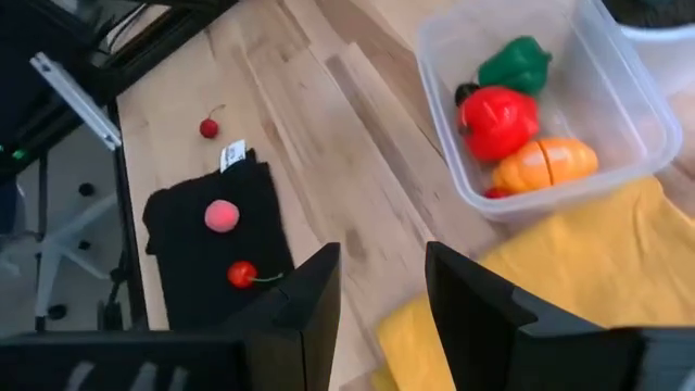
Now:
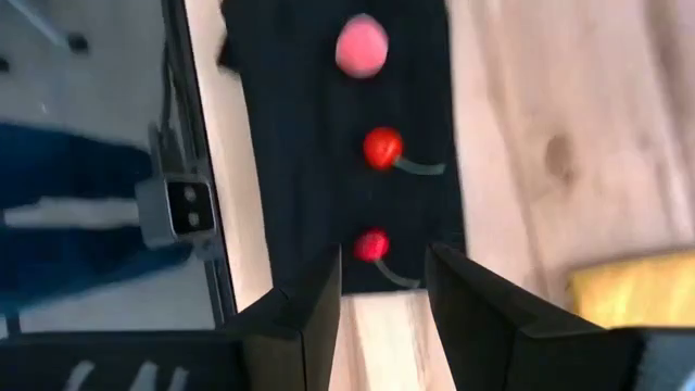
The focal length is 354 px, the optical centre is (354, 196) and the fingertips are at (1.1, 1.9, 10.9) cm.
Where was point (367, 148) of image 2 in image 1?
[230, 276]
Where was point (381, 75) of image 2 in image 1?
[237, 227]
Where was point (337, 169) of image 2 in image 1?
[214, 296]
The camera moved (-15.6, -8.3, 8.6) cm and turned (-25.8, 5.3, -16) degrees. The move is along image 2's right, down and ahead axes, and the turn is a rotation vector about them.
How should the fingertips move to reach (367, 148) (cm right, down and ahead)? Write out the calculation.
Same point in image 1: (230, 276)
Lens distortion: small
With the camera's turn undone = (230, 276) rotated by (25.8, -5.3, 16) degrees = (193, 71)
Disparity in x = 193 − 367 = -174 px
Pixels from centre = 193 − 354 = -161 px
Depth = (focal length × move right − pixels from centre × move ahead) ÷ disparity = (354 × (-15.6) − (-161) × 8.6) ÷ (-174) = (-5522.4 − (-1384.6)) ÷ (-174) = -4137.8 ÷ (-174) = 23.8 cm
Right of the camera = (x − centre x) × depth ÷ focal length = (367 − 354) × 23.8 ÷ 354 = 0.9 cm
Down from the camera = (y − centre y) × depth ÷ focal length = (148 − 196) × 23.8 ÷ 354 = -3.2 cm
Offset = (right, down, depth) − fingertips = (0.9, -3.2, 23.8) − (1.1, 1.9, 10.9) = (-0.2, -5.1, 12.9) cm
If I closed now, would that point be between the fingertips? no
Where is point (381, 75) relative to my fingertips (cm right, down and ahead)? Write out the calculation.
Same point in image 1: (237, 227)
Lens distortion: small
With the camera's turn undone = (237, 227) rotated by (25.8, -5.3, 16) degrees = (206, 17)
Disparity in x = 206 − 381 = -175 px
Pixels from centre = 206 − 354 = -148 px
Depth = (focal length × move right − pixels from centre × move ahead) ÷ disparity = (354 × (-15.6) − (-148) × 8.6) ÷ (-175) = (-5522.4 − (-1272.8)) ÷ (-175) = -4249.6 ÷ (-175) = 24.3 cm
Right of the camera = (x − centre x) × depth ÷ focal length = (381 − 354) × 24.3 ÷ 354 = 1.9 cm
Down from the camera = (y − centre y) × depth ÷ focal length = (75 − 196) × 24.3 ÷ 354 = -8.3 cm
Offset = (right, down, depth) − fingertips = (1.9, -8.3, 24.3) − (1.1, 1.9, 10.9) = (0.8, -10.2, 13.4) cm
If I closed now, would that point be between the fingertips? no
